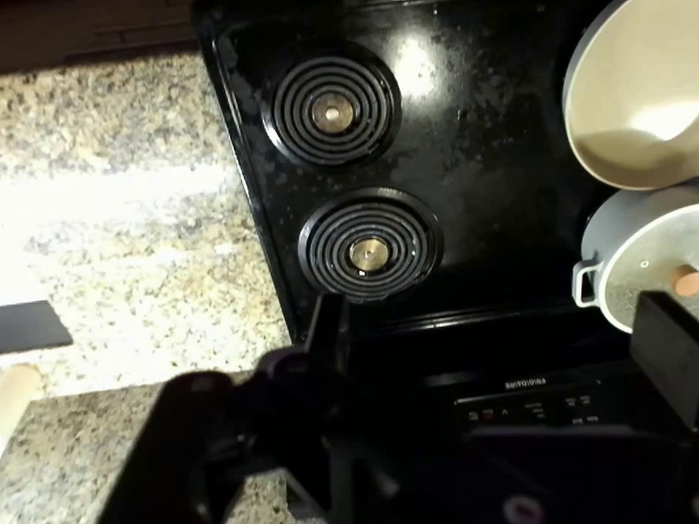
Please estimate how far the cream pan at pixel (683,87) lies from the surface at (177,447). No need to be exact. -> 34 inches.
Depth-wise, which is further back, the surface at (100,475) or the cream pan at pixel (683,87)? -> The surface at (100,475).
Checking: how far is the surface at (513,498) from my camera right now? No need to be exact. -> 3 inches.
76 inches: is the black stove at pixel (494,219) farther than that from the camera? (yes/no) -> No.
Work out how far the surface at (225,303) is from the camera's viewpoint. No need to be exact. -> 39 inches.
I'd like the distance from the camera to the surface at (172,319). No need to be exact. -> 40 inches.
